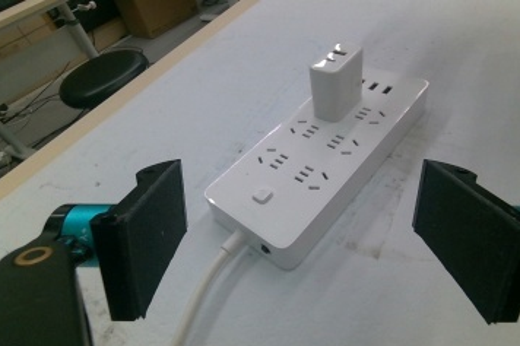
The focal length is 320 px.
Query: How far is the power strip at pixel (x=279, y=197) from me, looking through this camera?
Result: It's roughly 22.8cm from the lens.
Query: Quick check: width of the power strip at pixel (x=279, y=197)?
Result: 8.7cm or so.
